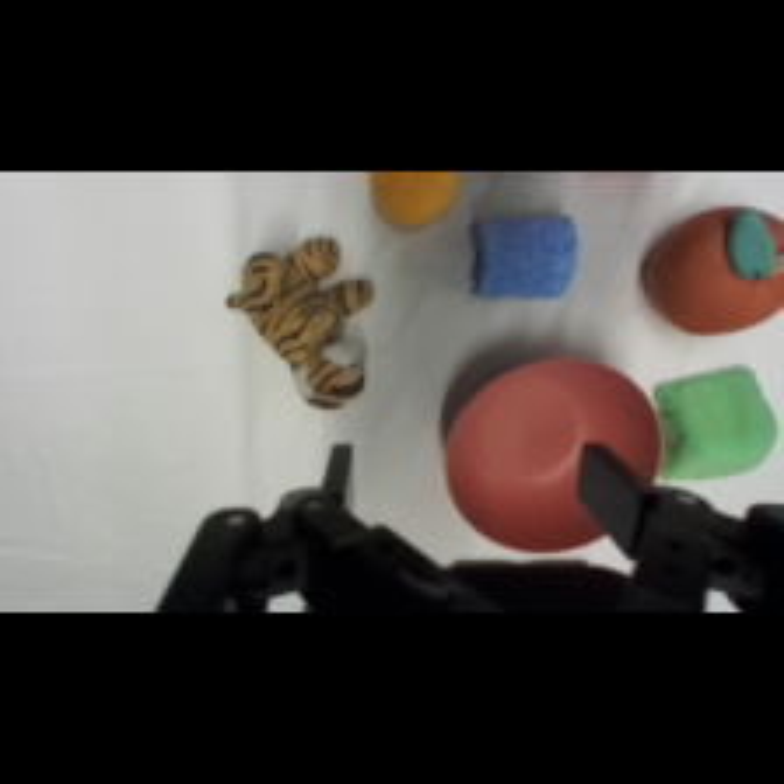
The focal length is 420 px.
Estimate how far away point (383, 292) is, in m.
0.370
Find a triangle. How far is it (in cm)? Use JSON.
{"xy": [715, 425], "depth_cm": 36.1}
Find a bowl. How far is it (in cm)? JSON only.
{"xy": [547, 453], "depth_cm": 41.1}
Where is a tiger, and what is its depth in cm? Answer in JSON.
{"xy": [306, 320], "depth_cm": 31.3}
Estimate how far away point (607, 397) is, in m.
0.366
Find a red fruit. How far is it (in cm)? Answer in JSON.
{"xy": [712, 271], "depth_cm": 30.1}
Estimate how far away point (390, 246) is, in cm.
35.9
